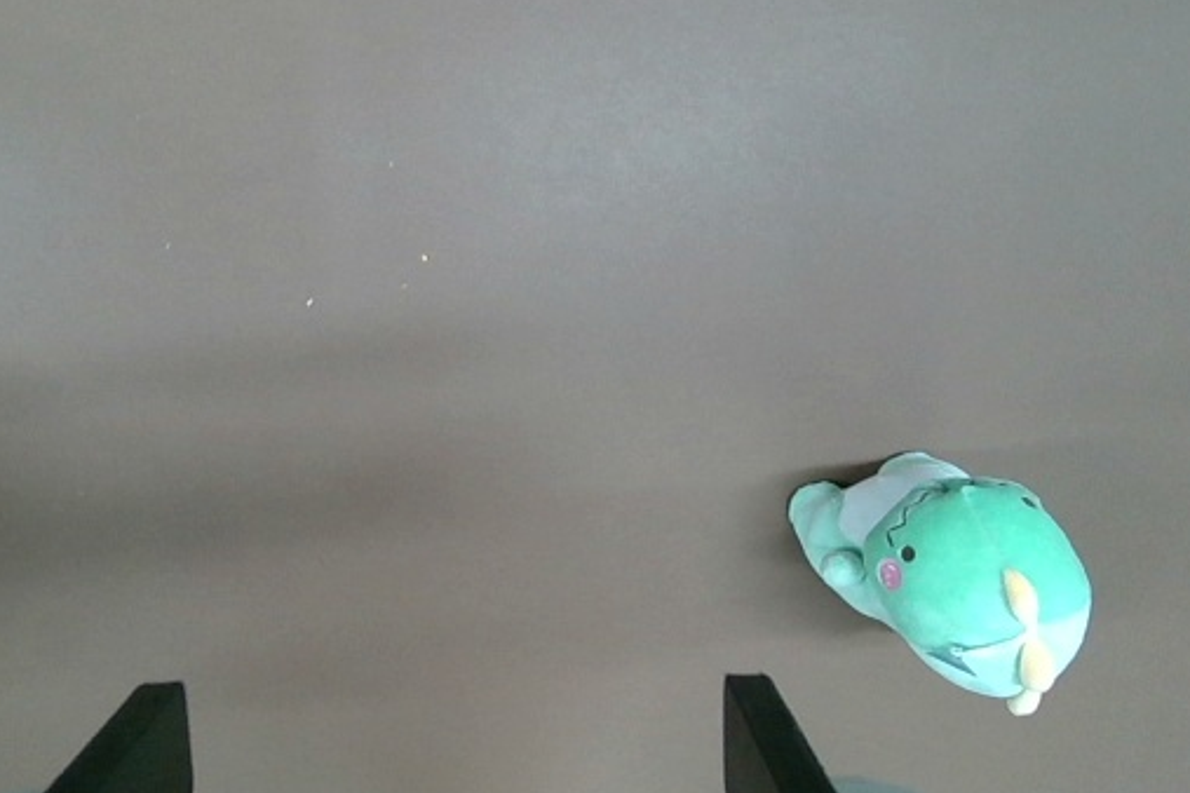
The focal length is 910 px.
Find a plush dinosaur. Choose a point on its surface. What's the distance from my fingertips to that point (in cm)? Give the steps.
Where the fingertips would meet: pixel (457, 695), depth ≈ 16.4 cm
Plush dinosaur: pixel (947, 554), depth ≈ 44.5 cm
Ahead = object depth − fingertip depth = 44.5 − 16.4 = 28.1 cm
Right of the fingertips ≈ 22.2 cm
Down from the fingertips ≈ 3.4 cm
Total distance = √(ahead² + right² + down²) = √(28.1² + 22.2² + 3.4²) = 36.0 cm
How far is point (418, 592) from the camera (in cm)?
62.2
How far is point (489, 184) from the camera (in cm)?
57.9
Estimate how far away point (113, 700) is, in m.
0.632
